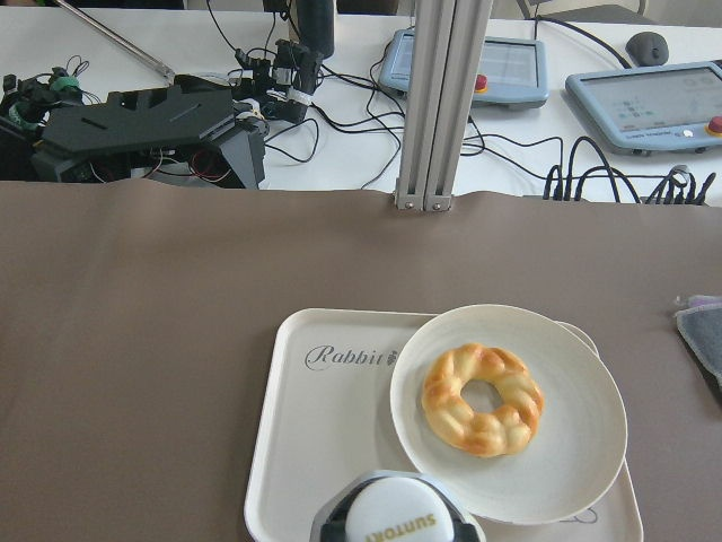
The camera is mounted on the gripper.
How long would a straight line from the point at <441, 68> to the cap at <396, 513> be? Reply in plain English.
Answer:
Close to 43.5 centimetres.
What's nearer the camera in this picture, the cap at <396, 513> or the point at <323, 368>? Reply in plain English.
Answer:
The cap at <396, 513> is nearer.
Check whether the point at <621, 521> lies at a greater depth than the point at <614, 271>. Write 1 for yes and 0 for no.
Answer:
0
